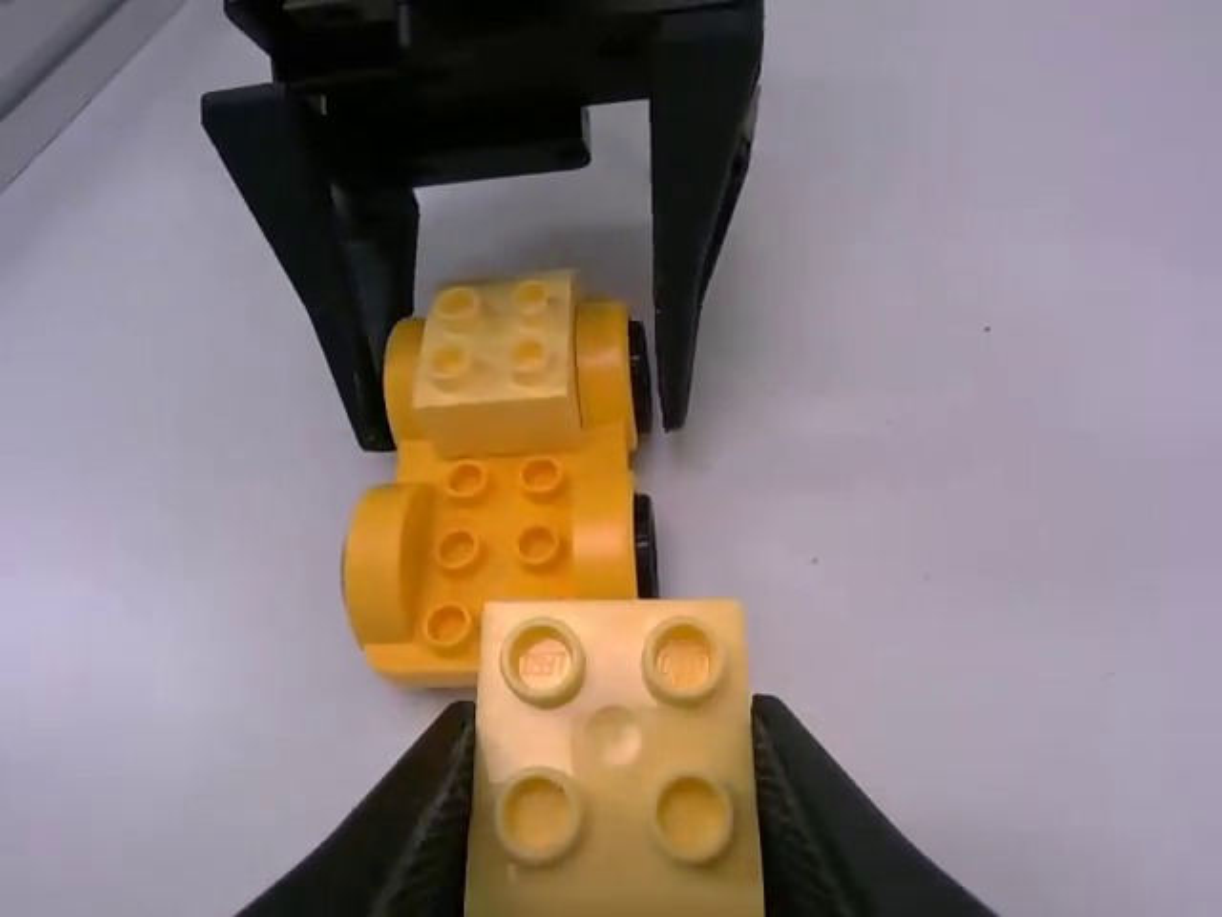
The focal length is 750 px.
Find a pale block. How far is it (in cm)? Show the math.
Position in the image: (497, 363)
Edges: (419, 368), (573, 361)
Size in pixels = sqrt((573 - 419)^2 + (368 - 361)^2) = 154 px
Real size: about 3.1 cm
Distance from the camera = focal length * real size / size in pixels = 750 * 3.1 / 154 = 15.1 cm
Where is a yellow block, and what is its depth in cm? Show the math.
Position in the image: (613, 763)
Edges: (476, 757), (753, 757)
Size in pixels = 753 - 476 = 277 px
Real size: about 3.1 cm
Distance from the camera = focal length * real size / size in pixels = 750 * 3.1 / 277 = 8.4 cm
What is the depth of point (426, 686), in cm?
14.7
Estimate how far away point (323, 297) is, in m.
0.16
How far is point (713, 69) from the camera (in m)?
0.13
